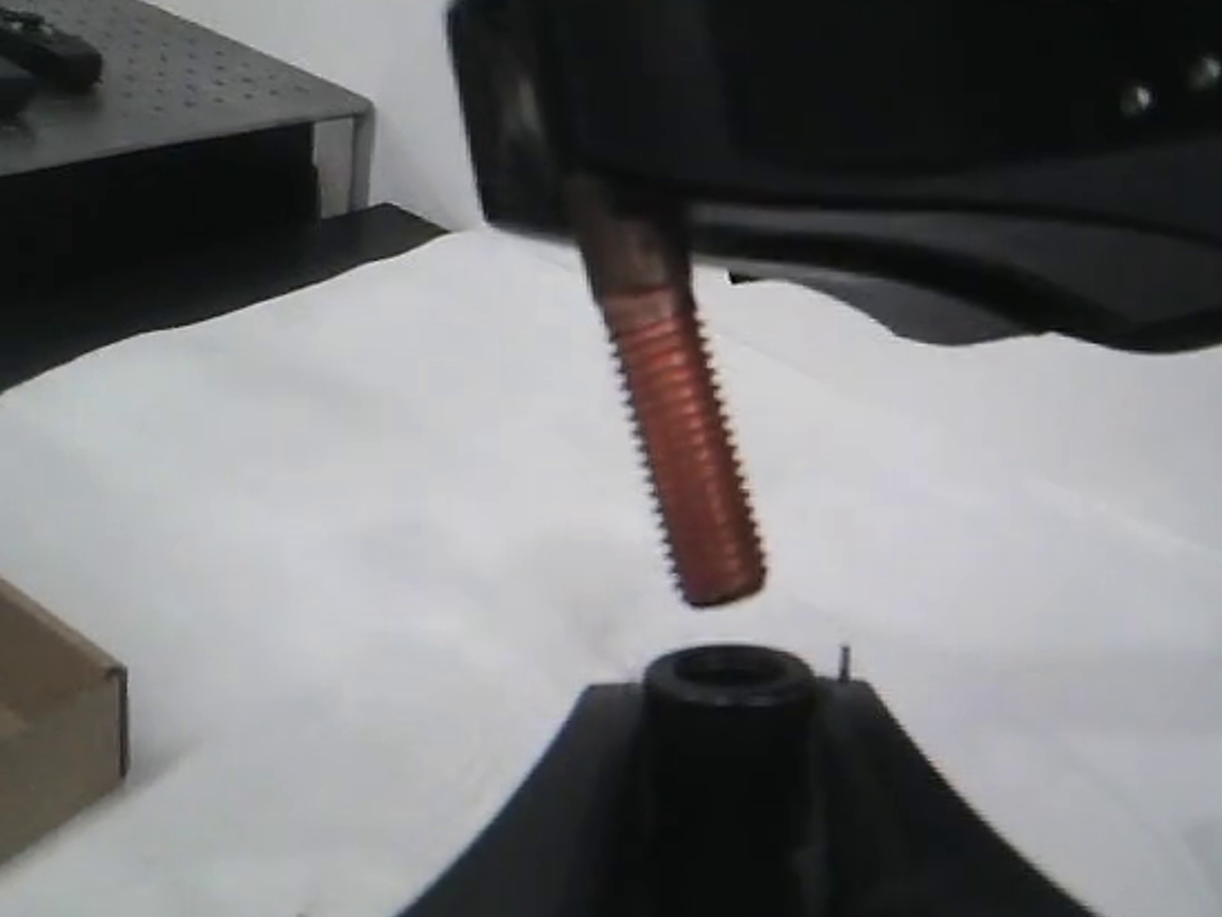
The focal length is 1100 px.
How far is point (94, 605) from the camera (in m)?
0.407
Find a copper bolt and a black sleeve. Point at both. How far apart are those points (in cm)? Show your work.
Copper bolt: at (687, 447), depth ~ 10.8 cm
Black sleeve: at (725, 864), depth ~ 10.6 cm
Gap in the image plane ~ 4.0 cm
Depth gap = 10.8 - 10.6 = 0.2 cm
Total distance = sqrt(gap in the image plane**2 + depth gap**2) = sqrt(4.0**2 + 0.2**2) = 4.0 cm
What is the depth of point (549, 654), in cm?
44.4
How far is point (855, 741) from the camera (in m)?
0.099
